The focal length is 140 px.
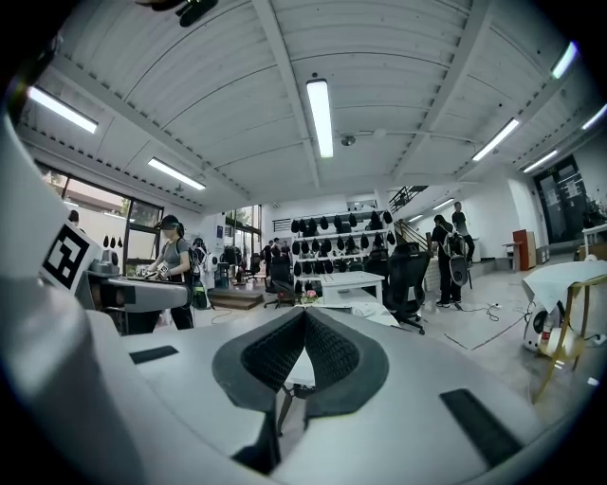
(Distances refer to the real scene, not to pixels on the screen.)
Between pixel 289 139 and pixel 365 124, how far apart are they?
1.185 metres

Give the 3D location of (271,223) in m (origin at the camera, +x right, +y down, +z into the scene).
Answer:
(-1.428, -0.640, 6.209)

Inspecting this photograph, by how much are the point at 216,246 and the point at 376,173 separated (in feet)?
18.315

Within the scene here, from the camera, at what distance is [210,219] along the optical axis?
456.5cm

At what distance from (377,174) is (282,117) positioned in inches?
100.75

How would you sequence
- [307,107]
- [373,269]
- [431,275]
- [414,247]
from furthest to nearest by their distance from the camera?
[431,275] → [373,269] → [307,107] → [414,247]

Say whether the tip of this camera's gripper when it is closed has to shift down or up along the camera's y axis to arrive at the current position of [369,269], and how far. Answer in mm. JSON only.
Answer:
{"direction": "down", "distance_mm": 418}

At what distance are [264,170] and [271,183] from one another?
58.1 centimetres

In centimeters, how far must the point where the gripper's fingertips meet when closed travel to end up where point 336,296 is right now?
152.5

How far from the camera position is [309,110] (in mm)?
1487

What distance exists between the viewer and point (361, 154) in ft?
7.923

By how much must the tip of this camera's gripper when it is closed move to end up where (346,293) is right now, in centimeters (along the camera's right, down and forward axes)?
(50.0, 59.4, 145.9)

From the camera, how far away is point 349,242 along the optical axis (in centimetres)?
254.0

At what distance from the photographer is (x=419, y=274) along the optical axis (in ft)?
4.184

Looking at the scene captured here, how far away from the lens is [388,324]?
0.573m

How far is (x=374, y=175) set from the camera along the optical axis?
3124 millimetres

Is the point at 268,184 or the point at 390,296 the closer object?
the point at 390,296

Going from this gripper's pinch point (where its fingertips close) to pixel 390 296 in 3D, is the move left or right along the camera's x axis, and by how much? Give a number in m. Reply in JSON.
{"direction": "right", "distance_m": 0.961}

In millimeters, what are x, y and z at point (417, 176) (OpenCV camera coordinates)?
(2819, -1514, 2855)

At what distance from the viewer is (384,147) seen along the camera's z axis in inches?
84.89

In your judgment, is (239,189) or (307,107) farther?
(239,189)

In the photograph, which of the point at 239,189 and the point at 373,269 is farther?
the point at 239,189

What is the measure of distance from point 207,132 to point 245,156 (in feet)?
2.621

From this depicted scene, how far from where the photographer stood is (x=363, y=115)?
1.541 meters

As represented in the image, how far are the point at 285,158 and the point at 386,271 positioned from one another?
8.599 feet

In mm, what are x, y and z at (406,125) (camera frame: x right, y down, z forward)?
(1584, -1740, 1597)

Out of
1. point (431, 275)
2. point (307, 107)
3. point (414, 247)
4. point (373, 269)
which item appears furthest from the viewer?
point (431, 275)
